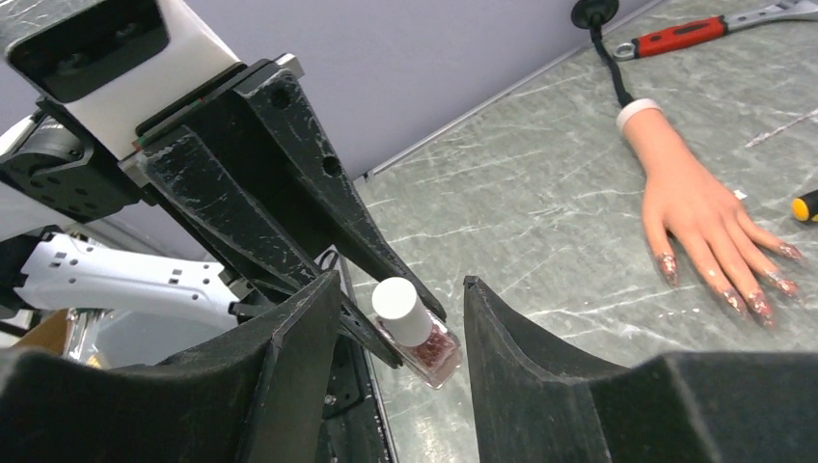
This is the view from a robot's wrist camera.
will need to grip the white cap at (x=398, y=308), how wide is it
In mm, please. That'd be about 15 millimeters.
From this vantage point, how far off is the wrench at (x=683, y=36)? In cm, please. Close to 55.2 centimeters.
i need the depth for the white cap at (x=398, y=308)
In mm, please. Around 141 millimeters.
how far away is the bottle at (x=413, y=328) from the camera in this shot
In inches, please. It's 5.9 inches away.
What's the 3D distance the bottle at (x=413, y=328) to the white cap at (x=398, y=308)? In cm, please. It comes to 1.3 centimeters.
